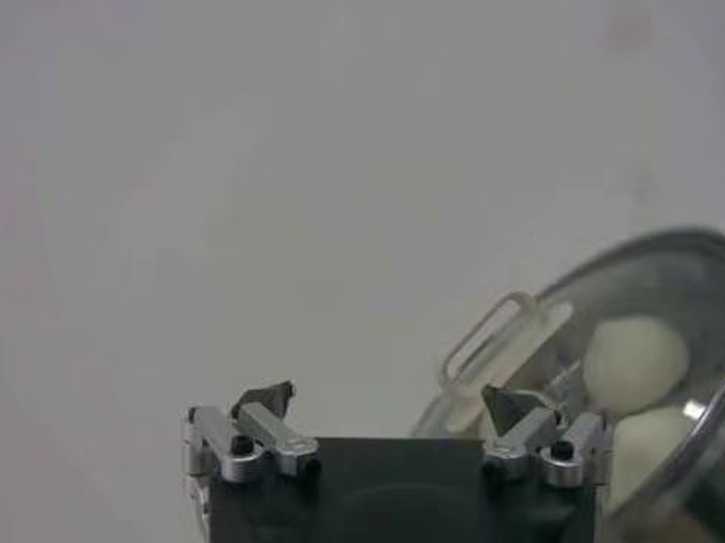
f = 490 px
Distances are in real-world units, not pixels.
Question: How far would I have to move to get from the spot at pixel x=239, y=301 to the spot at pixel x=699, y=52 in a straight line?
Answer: The Euclidean distance from the spot at pixel x=239, y=301 to the spot at pixel x=699, y=52 measures 74.6 cm.

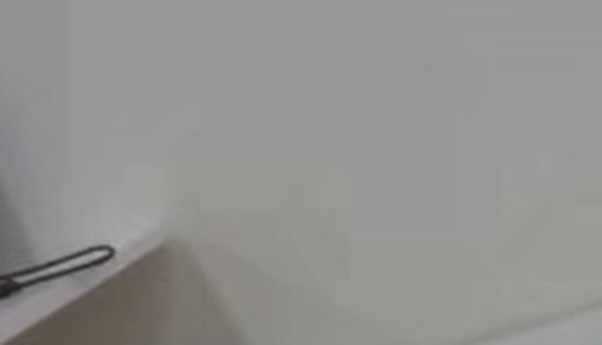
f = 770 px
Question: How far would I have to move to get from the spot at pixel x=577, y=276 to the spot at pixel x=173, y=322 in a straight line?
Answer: The Euclidean distance from the spot at pixel x=577, y=276 to the spot at pixel x=173, y=322 measures 41.6 cm.

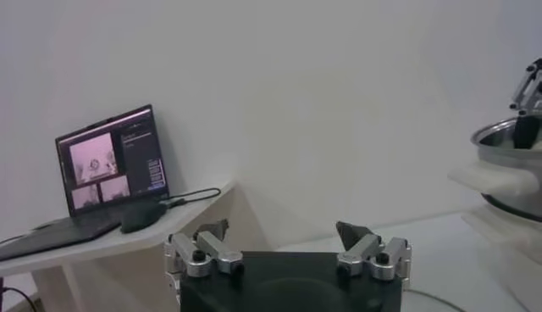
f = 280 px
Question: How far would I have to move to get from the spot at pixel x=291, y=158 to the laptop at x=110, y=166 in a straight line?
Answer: The Euclidean distance from the spot at pixel x=291, y=158 to the laptop at x=110, y=166 measures 53.7 cm.

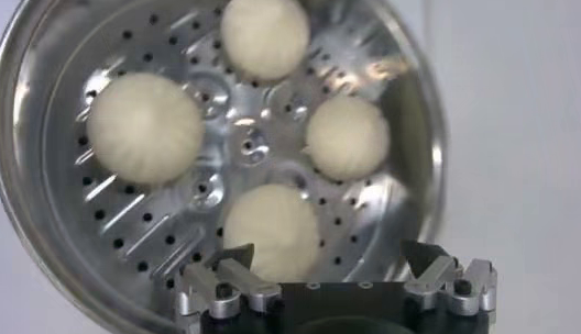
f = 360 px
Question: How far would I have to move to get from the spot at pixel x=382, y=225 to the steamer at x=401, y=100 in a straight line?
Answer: The Euclidean distance from the spot at pixel x=382, y=225 to the steamer at x=401, y=100 measures 11.1 cm.

